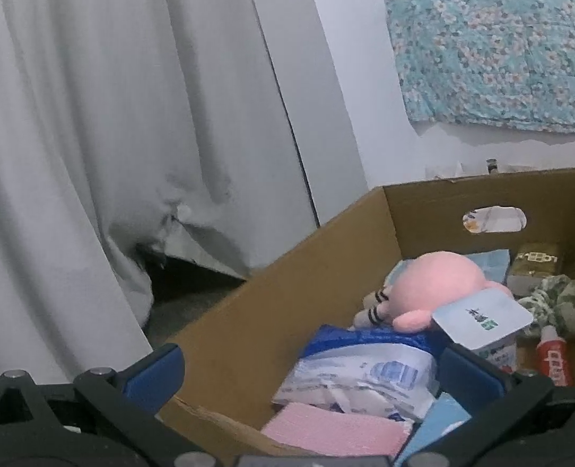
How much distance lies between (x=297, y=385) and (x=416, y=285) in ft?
0.414

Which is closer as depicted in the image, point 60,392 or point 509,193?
point 60,392

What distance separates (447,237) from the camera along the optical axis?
0.473 meters

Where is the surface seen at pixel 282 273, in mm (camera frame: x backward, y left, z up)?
(-355, 5, -36)

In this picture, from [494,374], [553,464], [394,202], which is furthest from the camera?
[394,202]

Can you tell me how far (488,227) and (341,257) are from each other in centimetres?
18.8

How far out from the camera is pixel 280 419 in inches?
10.74

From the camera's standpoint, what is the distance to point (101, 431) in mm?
76

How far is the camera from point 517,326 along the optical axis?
0.790 ft

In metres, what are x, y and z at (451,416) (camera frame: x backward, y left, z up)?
(-0.228, -0.108, -0.122)

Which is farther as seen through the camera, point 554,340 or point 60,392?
point 554,340

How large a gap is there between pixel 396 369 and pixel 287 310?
117 mm

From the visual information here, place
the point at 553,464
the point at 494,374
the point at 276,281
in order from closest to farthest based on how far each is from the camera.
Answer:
the point at 553,464
the point at 494,374
the point at 276,281

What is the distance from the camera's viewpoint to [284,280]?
35.3cm

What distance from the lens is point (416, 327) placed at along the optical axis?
0.286 meters

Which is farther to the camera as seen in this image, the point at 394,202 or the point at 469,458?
the point at 394,202

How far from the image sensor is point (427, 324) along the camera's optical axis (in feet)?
0.940

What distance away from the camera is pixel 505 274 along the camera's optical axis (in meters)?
0.381

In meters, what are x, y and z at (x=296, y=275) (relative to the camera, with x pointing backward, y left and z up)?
(-0.365, -0.008, -0.039)

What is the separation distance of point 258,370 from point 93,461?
26.4 cm

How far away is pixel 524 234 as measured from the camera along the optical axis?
1.312 feet

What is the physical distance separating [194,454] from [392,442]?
8.08 inches
